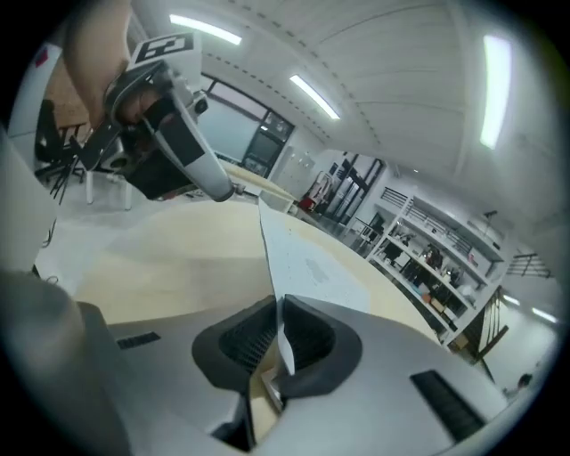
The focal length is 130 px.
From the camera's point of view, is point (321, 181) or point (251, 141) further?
point (321, 181)

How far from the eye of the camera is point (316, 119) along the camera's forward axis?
124.85 inches

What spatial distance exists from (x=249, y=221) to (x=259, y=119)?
4276mm

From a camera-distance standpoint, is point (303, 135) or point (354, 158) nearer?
point (303, 135)

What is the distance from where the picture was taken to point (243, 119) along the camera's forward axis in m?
3.114

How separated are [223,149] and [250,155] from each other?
32.21 inches

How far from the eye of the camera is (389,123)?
172.9cm

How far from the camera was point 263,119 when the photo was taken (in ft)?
10.771

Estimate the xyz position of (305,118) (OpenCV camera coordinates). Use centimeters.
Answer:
(70.7, -333.0, 333.5)

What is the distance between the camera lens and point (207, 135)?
2.977 m

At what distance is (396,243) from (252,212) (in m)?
2.364

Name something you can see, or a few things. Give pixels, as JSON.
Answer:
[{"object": "book page", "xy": [306, 263]}]

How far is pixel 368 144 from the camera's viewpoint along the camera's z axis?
281.1 centimetres

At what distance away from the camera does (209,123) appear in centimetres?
281.6

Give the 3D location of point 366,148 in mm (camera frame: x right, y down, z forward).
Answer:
(2230, -2168, 2911)

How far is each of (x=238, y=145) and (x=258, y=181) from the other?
2871 millimetres

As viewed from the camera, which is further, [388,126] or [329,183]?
[329,183]

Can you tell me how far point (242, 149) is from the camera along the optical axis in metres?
3.573
